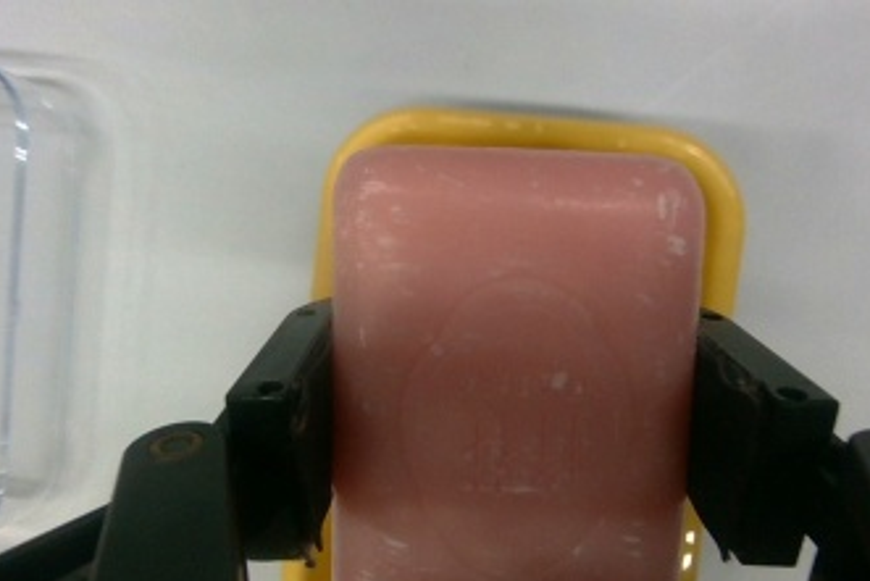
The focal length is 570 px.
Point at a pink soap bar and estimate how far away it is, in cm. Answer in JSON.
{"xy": [519, 251], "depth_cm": 7.1}
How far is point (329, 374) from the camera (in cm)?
8.0
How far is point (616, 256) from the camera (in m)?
0.07
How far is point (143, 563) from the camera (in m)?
0.05
